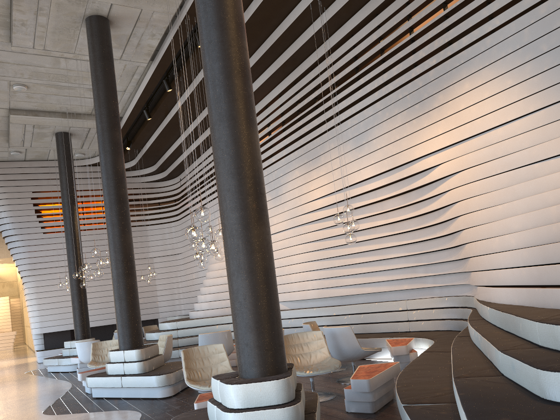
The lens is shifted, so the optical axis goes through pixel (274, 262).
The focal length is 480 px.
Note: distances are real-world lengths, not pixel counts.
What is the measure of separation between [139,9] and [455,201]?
5690 millimetres

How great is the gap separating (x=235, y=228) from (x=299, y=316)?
607 cm

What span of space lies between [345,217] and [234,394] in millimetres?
5430

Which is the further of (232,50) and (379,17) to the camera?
(379,17)

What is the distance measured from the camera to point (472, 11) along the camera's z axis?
573 centimetres

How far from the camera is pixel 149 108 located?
11.7 meters

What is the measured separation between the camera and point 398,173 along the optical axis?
6.99 m

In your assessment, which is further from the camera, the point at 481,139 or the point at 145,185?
the point at 145,185

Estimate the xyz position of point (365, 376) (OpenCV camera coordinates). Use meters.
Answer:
(0.91, 1.14, 4.82)

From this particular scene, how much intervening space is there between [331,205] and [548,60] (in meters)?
4.11

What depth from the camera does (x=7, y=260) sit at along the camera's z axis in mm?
26053

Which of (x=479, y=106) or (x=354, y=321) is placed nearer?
(x=479, y=106)

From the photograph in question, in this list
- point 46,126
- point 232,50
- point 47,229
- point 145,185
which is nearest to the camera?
point 232,50

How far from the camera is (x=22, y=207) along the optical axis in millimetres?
14588

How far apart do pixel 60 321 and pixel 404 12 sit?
42.3 ft

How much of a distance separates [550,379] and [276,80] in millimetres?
8207

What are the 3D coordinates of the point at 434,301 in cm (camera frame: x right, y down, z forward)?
(254, 62, 766)

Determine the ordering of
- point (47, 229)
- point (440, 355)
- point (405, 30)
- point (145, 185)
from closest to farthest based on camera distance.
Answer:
point (440, 355) < point (405, 30) < point (47, 229) < point (145, 185)

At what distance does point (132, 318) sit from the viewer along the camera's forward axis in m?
7.39

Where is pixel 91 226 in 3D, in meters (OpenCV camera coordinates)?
(-5.77, -1.13, 15.18)

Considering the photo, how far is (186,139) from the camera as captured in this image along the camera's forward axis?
12.8 m

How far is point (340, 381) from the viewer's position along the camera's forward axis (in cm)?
649

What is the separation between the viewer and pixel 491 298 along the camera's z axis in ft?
17.1
